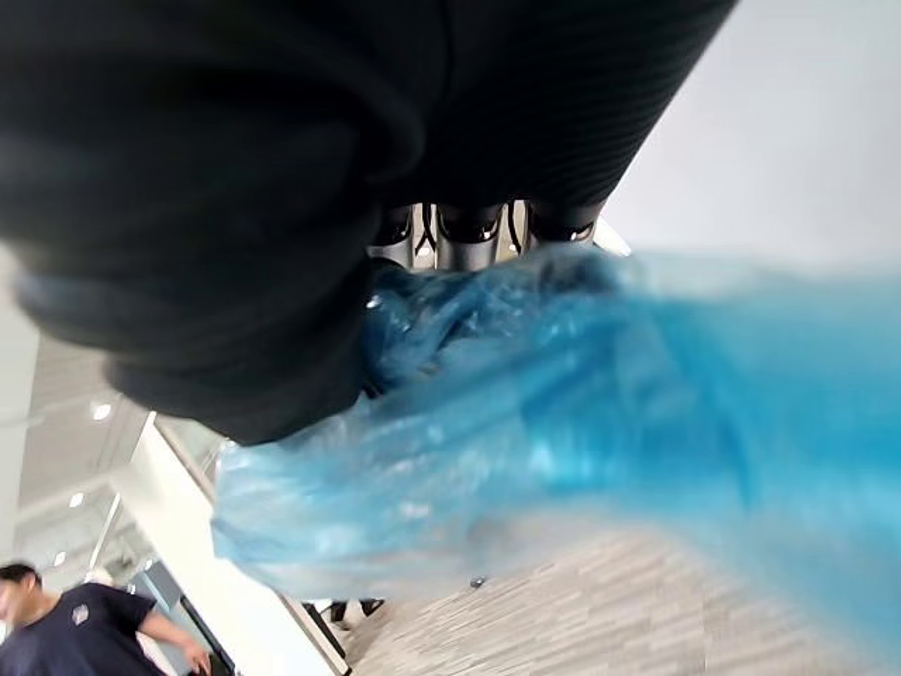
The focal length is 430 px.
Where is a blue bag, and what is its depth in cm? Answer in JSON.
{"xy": [573, 390], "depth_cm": 8.0}
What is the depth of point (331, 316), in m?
0.066
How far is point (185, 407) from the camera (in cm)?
7.1
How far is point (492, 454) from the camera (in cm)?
7.8
